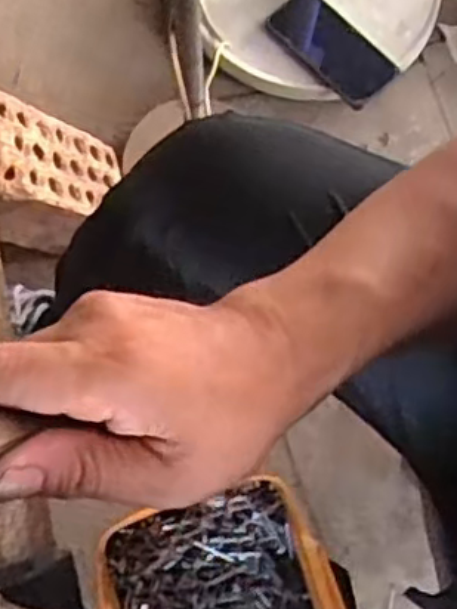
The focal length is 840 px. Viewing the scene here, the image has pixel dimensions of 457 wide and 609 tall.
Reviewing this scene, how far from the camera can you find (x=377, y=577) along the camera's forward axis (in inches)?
34.79

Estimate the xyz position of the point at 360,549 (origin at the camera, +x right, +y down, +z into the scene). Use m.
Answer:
(0.131, 0.237, 0.880)

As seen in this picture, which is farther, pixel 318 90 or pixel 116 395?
pixel 318 90

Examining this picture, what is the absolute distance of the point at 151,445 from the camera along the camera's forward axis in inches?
12.00

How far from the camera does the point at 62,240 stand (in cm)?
87.9

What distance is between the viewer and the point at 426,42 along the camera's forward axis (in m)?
0.98

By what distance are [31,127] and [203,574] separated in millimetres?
468

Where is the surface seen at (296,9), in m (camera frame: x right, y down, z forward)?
(0.082, -0.354, 0.969)

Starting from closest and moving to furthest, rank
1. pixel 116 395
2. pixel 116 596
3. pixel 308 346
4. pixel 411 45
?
pixel 116 395 → pixel 308 346 → pixel 116 596 → pixel 411 45

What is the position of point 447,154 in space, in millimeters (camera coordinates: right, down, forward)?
(111, -76, 417)

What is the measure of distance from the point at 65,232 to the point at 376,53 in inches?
16.60

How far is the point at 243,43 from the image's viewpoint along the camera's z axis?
0.98 metres

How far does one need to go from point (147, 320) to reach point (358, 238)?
124mm

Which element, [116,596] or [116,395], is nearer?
[116,395]

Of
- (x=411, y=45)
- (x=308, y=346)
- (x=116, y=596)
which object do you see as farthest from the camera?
(x=411, y=45)

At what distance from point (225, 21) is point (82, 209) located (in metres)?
0.31

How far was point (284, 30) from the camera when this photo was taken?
961mm

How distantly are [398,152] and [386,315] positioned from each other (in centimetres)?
66.4

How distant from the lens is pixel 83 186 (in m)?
0.85

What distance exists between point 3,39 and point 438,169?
725 millimetres

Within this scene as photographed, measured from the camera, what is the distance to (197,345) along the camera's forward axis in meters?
0.32

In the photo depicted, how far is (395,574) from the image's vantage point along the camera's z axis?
34.77 inches
